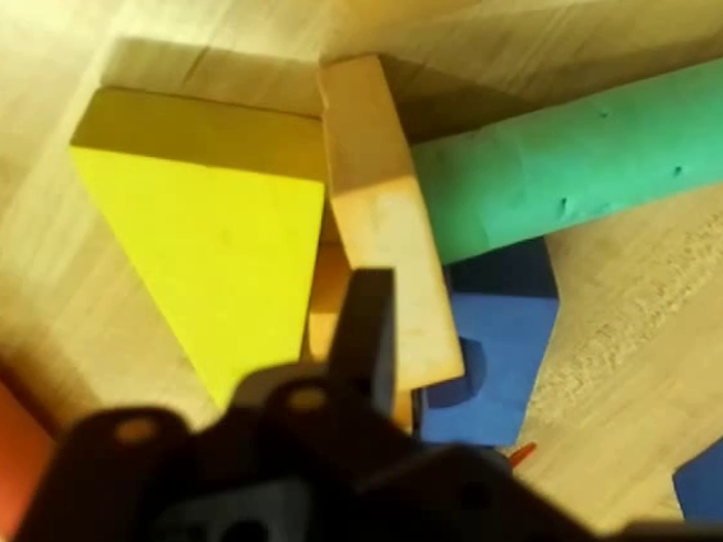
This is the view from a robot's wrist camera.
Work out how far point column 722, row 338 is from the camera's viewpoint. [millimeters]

383 millimeters

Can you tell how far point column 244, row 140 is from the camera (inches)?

12 inches

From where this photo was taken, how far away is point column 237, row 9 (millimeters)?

291 millimeters

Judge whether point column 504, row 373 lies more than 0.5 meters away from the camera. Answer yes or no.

no

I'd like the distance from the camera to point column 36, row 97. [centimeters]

31 centimeters

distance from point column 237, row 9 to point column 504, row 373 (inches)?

6 inches

